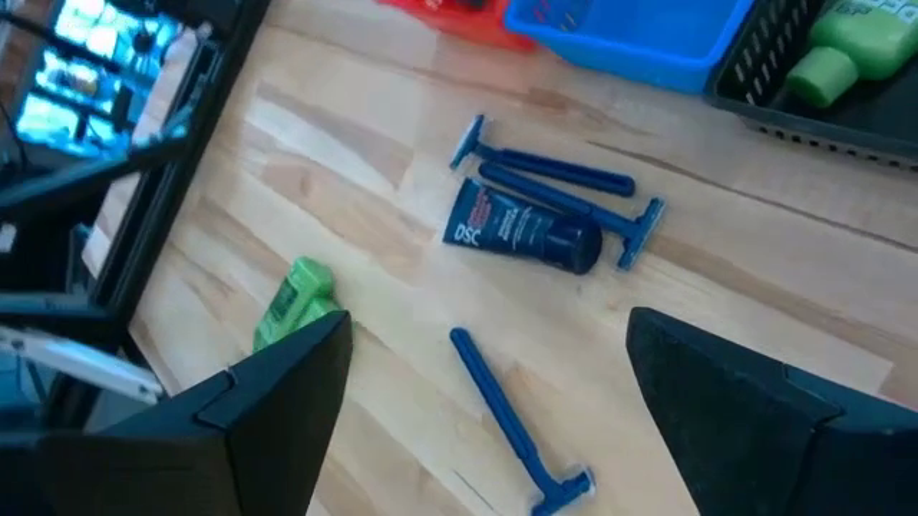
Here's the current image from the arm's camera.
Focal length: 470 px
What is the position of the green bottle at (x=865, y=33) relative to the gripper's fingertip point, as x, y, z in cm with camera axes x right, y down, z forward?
[15.6, -11.0, 8.0]
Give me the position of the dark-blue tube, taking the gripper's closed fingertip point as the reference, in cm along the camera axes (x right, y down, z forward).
[1.4, -3.8, 16.5]
